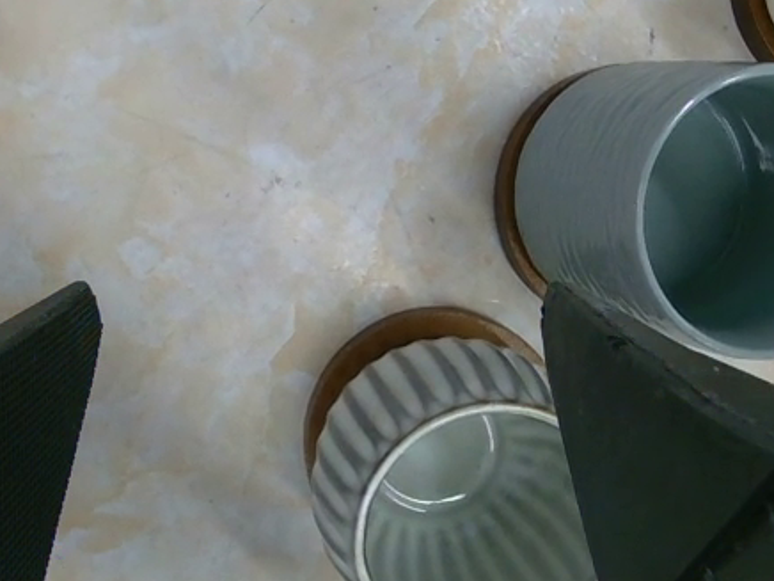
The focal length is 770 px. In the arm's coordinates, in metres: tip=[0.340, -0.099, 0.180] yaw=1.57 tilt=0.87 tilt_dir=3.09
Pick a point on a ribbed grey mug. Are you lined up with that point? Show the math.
Ribbed grey mug: at (723, 208)
Spot straight below the gripper: (295, 252)
Gap right in the image ≈ 0.175 m
Gap up in the image ≈ 0.018 m
Image right, in the arm's axes = (cos(yaw), sin(yaw)) = (cos(1.57), sin(1.57)) = (0.001, 1.000)
Image up, in the arm's axes = (-sin(yaw), cos(yaw)) = (-1.000, 0.001)
Move = gap right × image right + gap up × image up = 0.175 × (0.001, 1.000) + 0.018 × (-1.000, 0.001) = (-0.018, 0.175) m
New position = tip + move = (0.340, -0.099) + (-0.018, 0.175) = (0.322, 0.076) m
Distance to move = √((-0.018)² + 0.175²) = 0.176 m
Lined up (within 0.02 m)? 0.176 ≥ 0.02, so no
